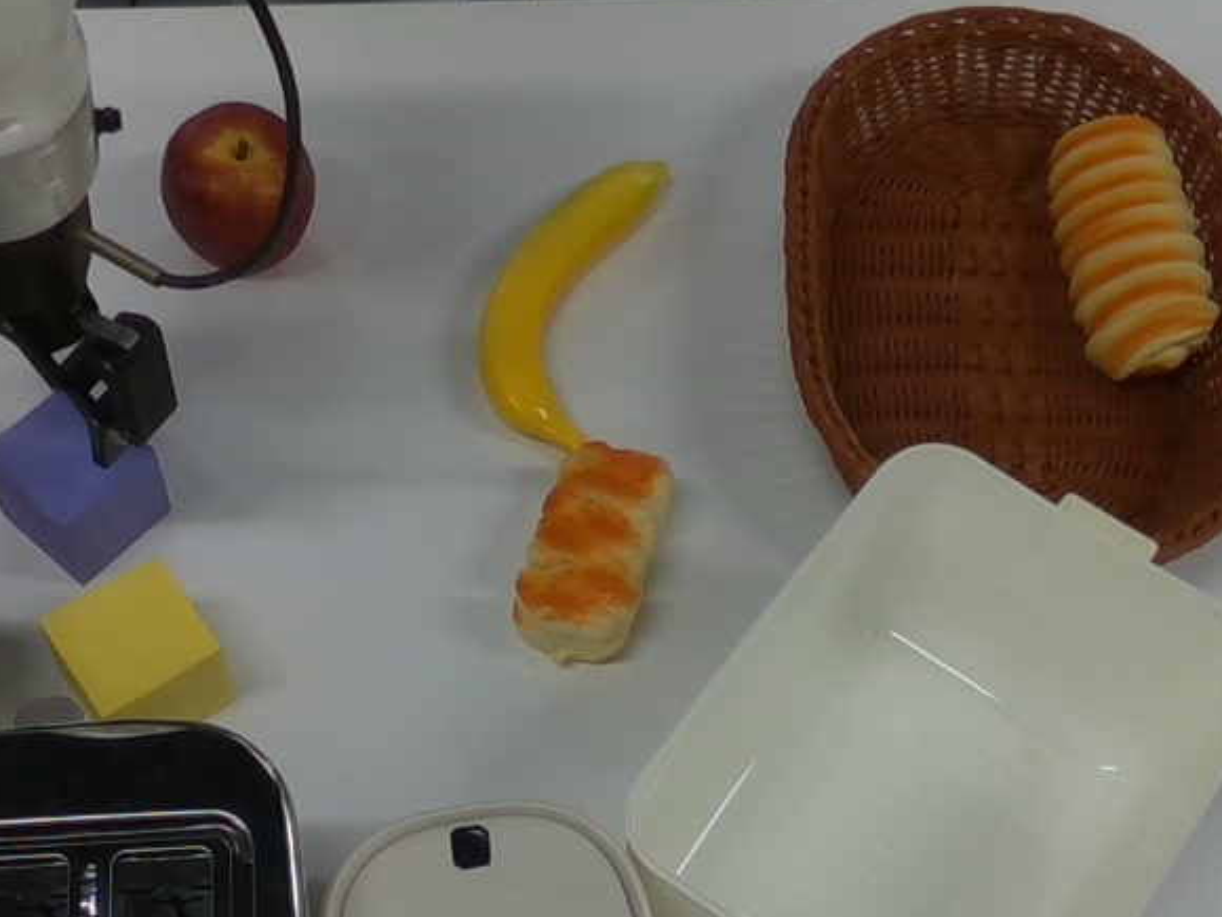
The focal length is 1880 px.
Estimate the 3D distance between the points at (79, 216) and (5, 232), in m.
0.043
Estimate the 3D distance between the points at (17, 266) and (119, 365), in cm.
6.0
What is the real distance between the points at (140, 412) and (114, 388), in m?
0.017
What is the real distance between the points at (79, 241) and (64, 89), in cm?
9.2
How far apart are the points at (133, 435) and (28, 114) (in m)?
0.182
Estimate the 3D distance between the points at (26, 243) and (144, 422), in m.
0.113
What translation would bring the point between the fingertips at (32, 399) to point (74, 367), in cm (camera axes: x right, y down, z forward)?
3.4, -0.3, -6.5
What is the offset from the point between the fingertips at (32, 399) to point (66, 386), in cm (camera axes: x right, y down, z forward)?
3.2, 0.6, -7.1
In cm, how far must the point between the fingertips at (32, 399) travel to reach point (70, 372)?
7.8
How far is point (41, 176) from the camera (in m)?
0.683
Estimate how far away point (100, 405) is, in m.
0.817
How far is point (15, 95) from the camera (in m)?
0.646
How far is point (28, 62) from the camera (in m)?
0.635
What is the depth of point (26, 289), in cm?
74.4
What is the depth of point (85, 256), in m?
0.760
